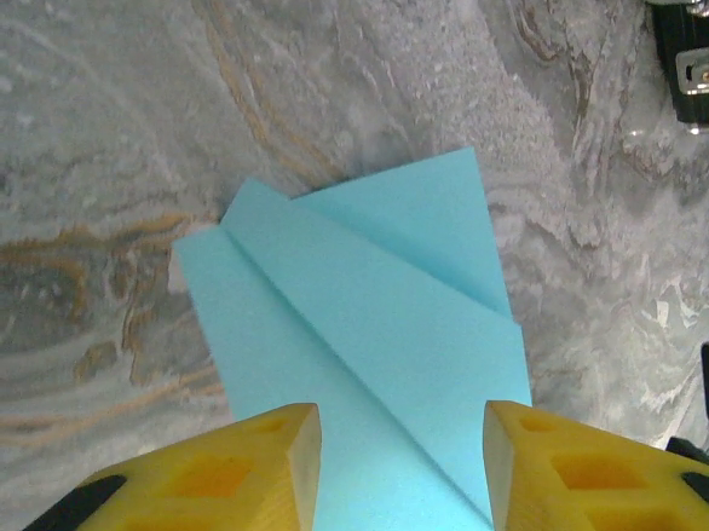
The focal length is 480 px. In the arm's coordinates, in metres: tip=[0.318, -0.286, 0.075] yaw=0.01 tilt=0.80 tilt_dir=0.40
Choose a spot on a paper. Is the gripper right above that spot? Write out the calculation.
Paper: at (378, 306)
Going straight down, the gripper lands at: (259, 349)
Error right in the picture ≈ 0.031 m
Error up in the picture ≈ 0.010 m
Picture right, in the arm's axes = (cos(yaw), sin(yaw)) = (cos(0.01), sin(0.01)) = (1.000, 0.010)
Picture up, in the arm's axes = (-sin(yaw), cos(yaw)) = (-0.010, 1.000)
Move = error right × picture right + error up × picture up = 0.031 × (1.000, 0.010) + 0.010 × (-0.010, 1.000) = (0.031, 0.010) m
Goal = tip + move = (0.318, -0.286) + (0.031, 0.010) = (0.349, -0.276) m
Distance to move = √(0.031² + 0.010²) = 0.033 m
Lined up (within 0.02 m)? 0.033 ≥ 0.02, so no
